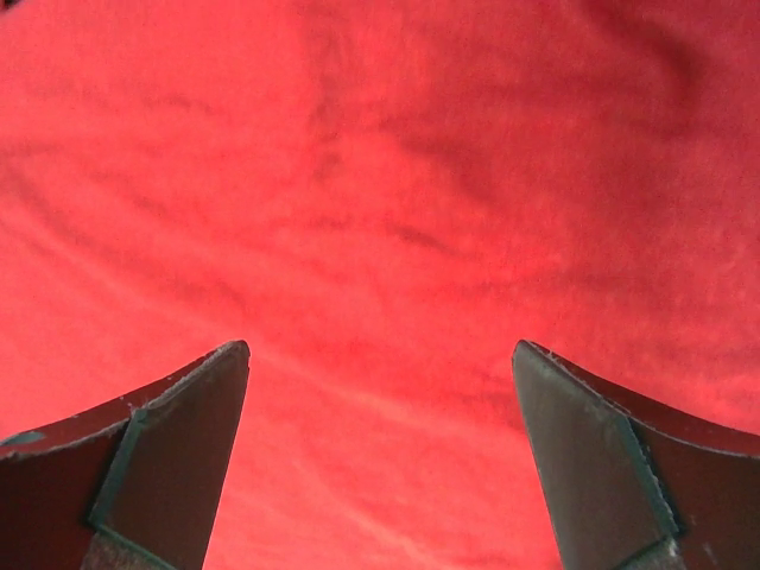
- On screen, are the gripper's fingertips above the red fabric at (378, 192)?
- No.
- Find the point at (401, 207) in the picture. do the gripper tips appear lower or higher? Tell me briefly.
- The gripper tips are lower in the picture.
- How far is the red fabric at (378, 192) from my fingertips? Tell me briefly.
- Estimated at 8.9 centimetres.
